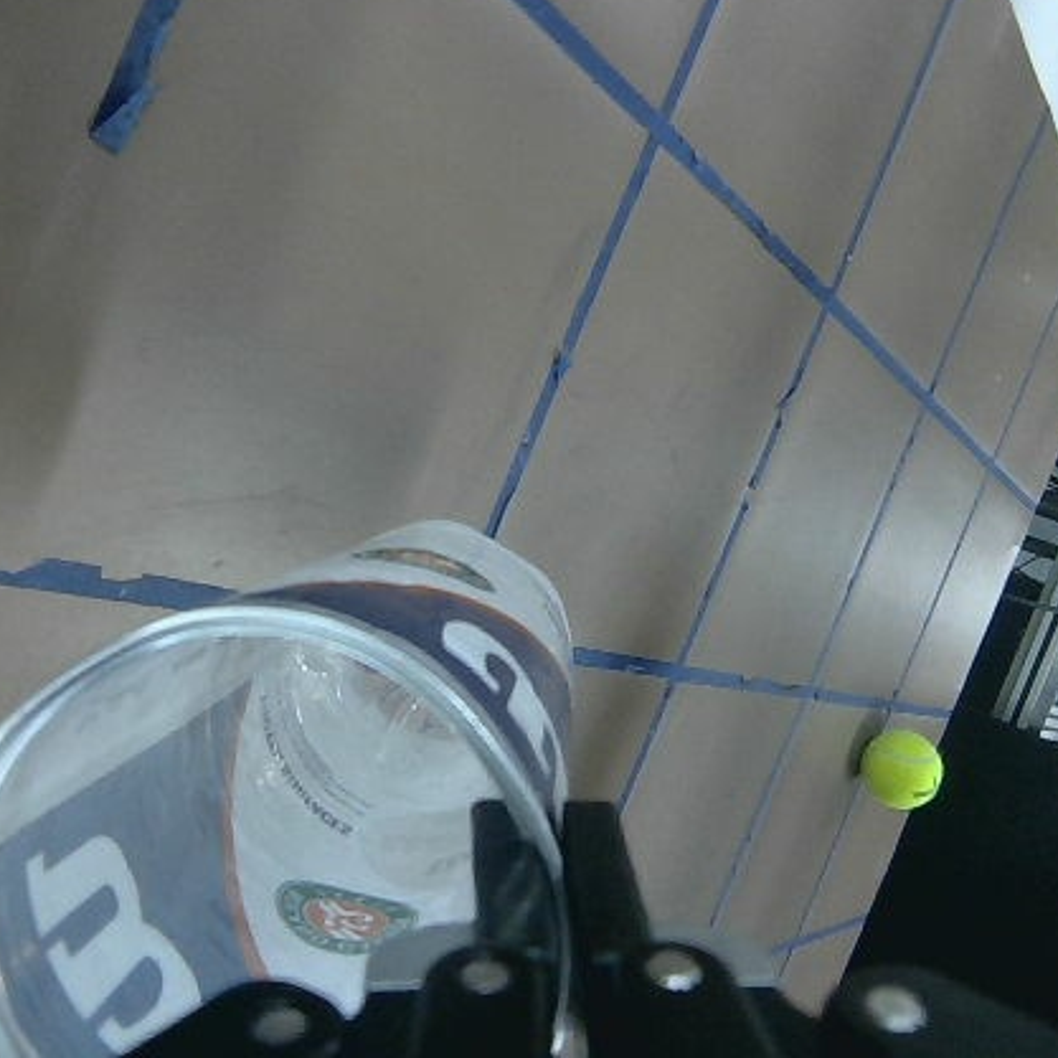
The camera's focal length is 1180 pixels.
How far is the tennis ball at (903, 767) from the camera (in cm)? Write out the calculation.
Actual span ~ 7.1 cm
Endpoints: (875, 796), (930, 741)
Span in the image = sqrt((930 - 875)**2 + (796 - 741)**2) = 78 px
Depth = focal length * actual span / span in the image = 1180 * 7.1 / 78 = 107.4 cm
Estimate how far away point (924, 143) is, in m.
0.720
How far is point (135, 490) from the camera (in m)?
0.361
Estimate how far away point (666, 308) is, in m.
0.558
